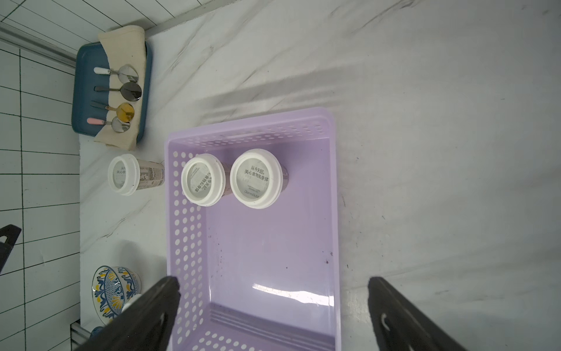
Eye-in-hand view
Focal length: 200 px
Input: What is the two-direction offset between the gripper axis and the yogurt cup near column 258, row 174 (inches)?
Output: left by 0.8 inches, down by 0.9 inches
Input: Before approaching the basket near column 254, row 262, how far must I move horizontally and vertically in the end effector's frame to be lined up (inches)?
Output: left by 1.3 inches, down by 7.3 inches
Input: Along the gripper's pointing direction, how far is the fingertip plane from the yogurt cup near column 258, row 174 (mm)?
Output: 159 millimetres
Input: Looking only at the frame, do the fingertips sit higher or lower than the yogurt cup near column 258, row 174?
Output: lower
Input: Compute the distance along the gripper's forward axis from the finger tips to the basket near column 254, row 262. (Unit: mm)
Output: 174 millimetres
